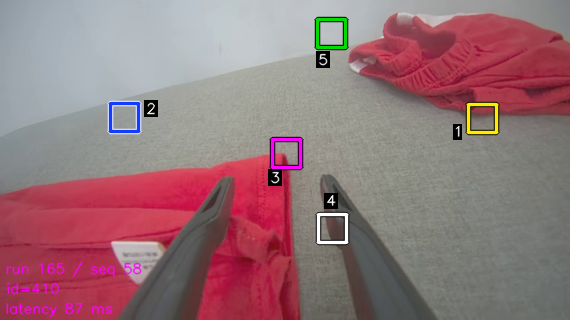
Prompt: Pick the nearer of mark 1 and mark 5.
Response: mark 1

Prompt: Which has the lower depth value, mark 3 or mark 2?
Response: mark 3

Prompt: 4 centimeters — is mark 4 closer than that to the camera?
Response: no

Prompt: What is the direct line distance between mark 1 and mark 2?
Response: about 39.1 centimeters

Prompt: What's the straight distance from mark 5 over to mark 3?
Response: about 40.3 centimeters

